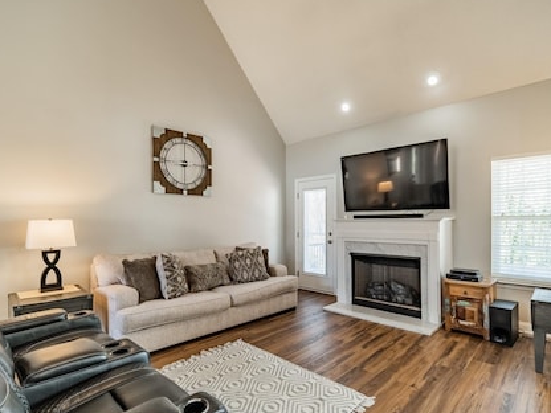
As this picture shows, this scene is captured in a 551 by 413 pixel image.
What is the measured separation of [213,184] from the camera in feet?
15.4

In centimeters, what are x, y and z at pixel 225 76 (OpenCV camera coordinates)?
(-73, -191, 483)

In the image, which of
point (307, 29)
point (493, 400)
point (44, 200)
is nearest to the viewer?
point (493, 400)

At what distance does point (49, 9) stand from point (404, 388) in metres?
4.71

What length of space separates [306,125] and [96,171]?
10.5ft

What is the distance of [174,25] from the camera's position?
420 cm

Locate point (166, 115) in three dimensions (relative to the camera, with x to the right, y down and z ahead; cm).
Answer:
(-140, -115, 418)

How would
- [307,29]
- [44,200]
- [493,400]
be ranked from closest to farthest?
[493,400]
[44,200]
[307,29]

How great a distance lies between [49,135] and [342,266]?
3.79 meters

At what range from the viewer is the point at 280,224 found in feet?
18.6

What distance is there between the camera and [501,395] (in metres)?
2.16

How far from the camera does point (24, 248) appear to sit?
3133mm

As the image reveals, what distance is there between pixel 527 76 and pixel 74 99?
4.76m

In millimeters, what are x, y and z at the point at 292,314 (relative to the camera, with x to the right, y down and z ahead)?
(225, 1441, 4151)

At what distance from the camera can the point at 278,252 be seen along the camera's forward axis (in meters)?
5.63

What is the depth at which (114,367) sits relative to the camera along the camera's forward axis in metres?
1.68

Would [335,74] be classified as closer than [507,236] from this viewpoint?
No

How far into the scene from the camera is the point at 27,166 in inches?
126

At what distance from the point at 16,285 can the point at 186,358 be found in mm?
1808

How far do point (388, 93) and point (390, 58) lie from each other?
484mm

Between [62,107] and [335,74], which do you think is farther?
[335,74]

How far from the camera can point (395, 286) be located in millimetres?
4088

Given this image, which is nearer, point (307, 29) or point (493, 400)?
point (493, 400)
